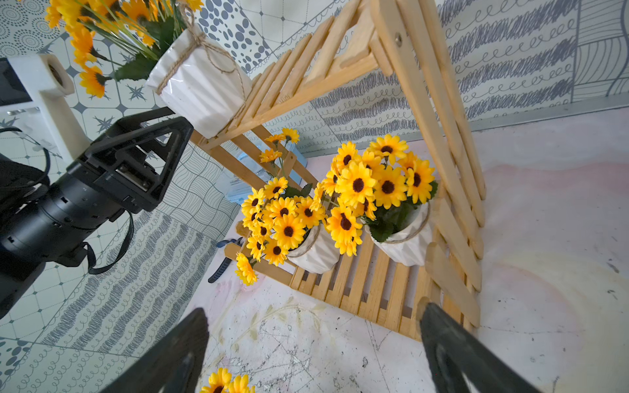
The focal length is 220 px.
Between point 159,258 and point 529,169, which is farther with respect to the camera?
point 159,258

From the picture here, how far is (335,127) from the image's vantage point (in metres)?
0.57

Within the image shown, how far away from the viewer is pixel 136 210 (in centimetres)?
22.3

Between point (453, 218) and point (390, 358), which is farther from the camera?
point (390, 358)

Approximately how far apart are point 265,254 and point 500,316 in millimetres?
269

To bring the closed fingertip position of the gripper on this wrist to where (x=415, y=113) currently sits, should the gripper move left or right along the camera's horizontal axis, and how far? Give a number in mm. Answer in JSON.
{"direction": "right", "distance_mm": 67}

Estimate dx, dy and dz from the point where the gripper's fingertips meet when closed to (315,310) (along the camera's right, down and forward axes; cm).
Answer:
(0.6, 14.0, 28.6)

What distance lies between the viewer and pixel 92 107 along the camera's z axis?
563 millimetres

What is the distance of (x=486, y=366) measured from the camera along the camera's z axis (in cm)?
6.1

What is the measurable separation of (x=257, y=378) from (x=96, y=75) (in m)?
0.47

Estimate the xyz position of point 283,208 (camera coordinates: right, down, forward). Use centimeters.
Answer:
(-3.5, 1.9, 27.5)

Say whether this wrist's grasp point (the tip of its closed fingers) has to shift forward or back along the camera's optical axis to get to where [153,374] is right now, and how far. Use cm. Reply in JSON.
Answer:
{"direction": "back", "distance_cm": 2.9}

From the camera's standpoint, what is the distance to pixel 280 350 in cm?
38.5

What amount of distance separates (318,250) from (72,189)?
11.55 inches

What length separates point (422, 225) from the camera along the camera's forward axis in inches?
9.79

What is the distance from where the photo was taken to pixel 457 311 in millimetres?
241

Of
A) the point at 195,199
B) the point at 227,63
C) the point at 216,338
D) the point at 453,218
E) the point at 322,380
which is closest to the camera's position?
the point at 453,218

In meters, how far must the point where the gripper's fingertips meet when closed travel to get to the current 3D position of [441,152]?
0.14

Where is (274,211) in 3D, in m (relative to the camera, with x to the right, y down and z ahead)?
(-0.045, 0.021, 0.271)

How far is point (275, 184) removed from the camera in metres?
0.30

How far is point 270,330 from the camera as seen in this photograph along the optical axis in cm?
42.2

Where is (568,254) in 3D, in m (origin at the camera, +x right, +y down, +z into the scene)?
(0.267, 0.060, 0.228)

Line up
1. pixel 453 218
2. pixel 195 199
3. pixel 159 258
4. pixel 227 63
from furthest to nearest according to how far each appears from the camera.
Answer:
pixel 195 199
pixel 159 258
pixel 227 63
pixel 453 218

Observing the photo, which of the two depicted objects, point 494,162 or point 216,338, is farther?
point 216,338

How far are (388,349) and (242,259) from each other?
220mm

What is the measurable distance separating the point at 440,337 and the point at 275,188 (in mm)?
249

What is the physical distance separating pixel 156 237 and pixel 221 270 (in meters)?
0.22
